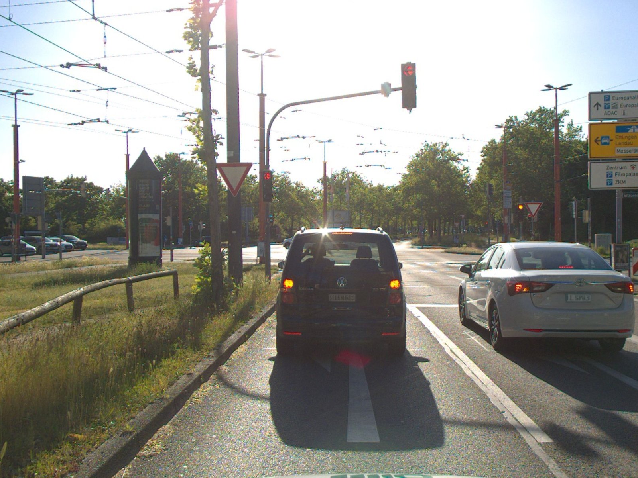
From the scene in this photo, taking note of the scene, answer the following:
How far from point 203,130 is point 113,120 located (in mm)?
10977

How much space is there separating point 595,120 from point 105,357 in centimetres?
2032

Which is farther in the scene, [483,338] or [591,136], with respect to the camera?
[591,136]

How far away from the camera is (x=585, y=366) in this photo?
7635mm

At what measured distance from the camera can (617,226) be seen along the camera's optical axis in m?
69.8

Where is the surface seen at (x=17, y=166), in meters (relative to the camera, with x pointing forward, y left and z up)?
(51.28, 23.46, 5.39)

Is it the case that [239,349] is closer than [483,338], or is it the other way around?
[239,349]

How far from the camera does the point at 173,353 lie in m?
7.51

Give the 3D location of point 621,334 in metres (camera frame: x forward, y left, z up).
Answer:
(7.95, -3.80, -1.15)

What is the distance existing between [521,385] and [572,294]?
196cm

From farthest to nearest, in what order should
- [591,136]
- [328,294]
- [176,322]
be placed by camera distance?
1. [591,136]
2. [176,322]
3. [328,294]

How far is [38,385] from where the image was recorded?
519 centimetres

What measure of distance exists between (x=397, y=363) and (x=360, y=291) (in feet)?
3.12

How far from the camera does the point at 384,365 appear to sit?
769cm

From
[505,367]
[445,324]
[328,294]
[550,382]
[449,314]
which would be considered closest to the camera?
[550,382]

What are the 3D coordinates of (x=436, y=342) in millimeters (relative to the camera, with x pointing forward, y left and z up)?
(9484, -1736, -1462)

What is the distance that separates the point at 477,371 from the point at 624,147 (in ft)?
57.7

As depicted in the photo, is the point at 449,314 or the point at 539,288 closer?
the point at 539,288

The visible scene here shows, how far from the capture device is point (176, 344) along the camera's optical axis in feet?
26.8

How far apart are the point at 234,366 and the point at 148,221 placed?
77.3ft

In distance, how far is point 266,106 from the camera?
1584 inches

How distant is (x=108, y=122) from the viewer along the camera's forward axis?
72.6 ft

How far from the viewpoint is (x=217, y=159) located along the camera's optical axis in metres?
12.5
